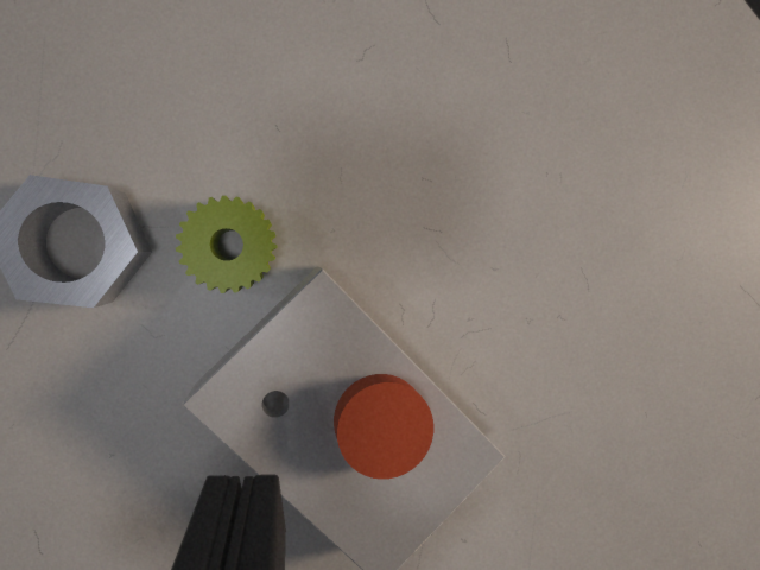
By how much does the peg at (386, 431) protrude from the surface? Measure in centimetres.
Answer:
1.2
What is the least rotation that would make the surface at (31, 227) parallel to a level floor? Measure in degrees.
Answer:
90
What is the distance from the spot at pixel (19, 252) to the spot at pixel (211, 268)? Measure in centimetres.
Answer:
5.7
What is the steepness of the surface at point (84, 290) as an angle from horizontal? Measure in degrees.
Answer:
0
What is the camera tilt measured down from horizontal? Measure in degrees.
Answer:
79
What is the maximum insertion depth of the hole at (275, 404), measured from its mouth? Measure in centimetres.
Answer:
0.7
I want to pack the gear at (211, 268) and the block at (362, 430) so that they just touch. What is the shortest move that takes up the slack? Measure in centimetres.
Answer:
1.1
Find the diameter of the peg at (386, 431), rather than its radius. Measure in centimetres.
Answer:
3.1
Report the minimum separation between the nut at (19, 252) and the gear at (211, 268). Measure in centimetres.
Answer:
1.2
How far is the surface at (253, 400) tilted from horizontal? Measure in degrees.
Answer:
0
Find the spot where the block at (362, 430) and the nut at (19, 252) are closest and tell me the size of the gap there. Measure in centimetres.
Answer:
4.0
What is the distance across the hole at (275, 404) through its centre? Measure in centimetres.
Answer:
0.9
